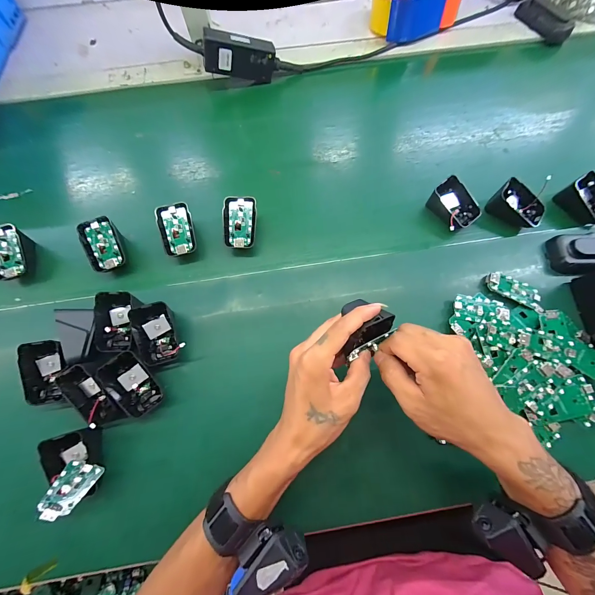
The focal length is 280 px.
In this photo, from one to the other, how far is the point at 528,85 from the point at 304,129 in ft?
1.598

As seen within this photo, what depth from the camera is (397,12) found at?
498mm

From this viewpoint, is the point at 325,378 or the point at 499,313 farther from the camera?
the point at 499,313

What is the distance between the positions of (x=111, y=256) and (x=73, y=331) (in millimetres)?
112

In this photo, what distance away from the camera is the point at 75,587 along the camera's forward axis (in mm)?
561

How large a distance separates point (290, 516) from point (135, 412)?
198 mm

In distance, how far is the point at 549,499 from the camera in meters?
0.214

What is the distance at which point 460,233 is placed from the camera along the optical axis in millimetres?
384

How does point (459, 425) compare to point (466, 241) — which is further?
point (466, 241)

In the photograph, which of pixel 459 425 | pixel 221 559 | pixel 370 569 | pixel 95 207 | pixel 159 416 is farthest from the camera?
pixel 95 207

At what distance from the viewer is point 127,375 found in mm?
322

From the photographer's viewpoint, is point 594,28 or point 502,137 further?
point 594,28

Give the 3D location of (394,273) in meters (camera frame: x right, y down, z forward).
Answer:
(0.130, -0.033, 0.371)

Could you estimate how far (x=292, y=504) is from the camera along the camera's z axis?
11.62 inches

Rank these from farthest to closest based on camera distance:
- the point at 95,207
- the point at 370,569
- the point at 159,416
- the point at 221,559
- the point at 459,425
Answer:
the point at 95,207 → the point at 370,569 → the point at 159,416 → the point at 221,559 → the point at 459,425

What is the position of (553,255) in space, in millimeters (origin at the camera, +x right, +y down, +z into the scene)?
(345, -57, 371)

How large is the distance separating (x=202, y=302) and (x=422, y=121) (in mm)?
477

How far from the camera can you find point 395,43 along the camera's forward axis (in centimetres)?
52.0

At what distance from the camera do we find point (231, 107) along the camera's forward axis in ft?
1.812

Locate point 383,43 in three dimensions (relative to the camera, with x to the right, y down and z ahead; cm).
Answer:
(16.5, -48.6, 52.8)

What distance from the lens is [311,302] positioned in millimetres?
362

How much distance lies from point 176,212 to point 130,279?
11.2cm

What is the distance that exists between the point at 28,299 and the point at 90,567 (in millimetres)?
328
